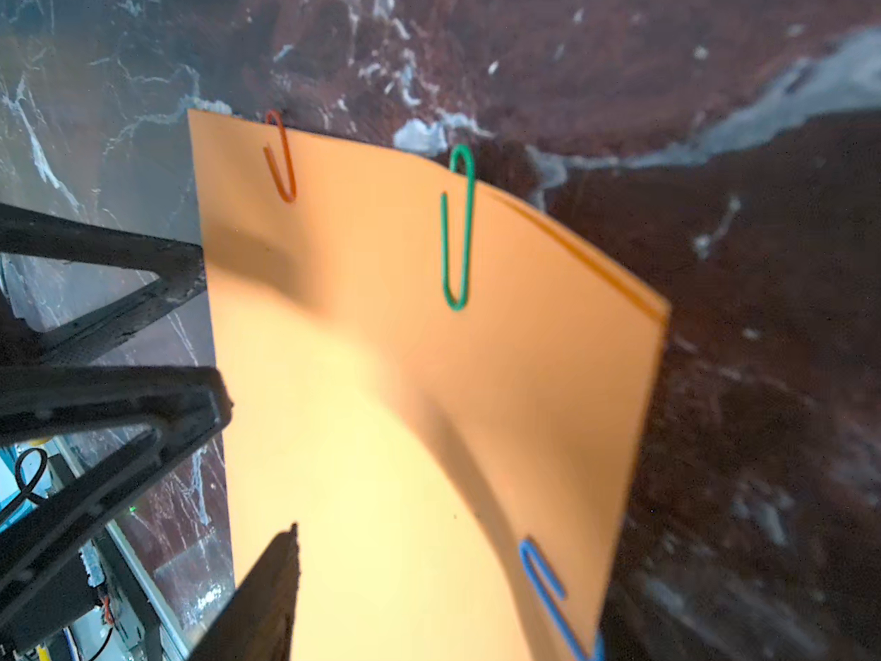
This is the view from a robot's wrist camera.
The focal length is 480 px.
Prompt: Which way should you move, and how far in each direction, so you point directly at the orange document, in centimeters? Leave out the unit. Use signs: + is left and down.
Response: (-0.4, -1.5)

Prompt: how do i move the hand so it points straight at the green paperclip @ <459, 152>, left/right and up/down
[centimeters] Leave out the unit. Count left and down as positive.
Response: (-0.8, -6.9)

Prompt: Tell me how far into the scene the green paperclip @ <459, 152> sits, measured from the camera. [centimeters] Leave out the unit.
Response: 8.8

Prompt: how far ahead of the gripper tips is the orange document along its axis
[centimeters] Leave out the unit.
Response: 1.8

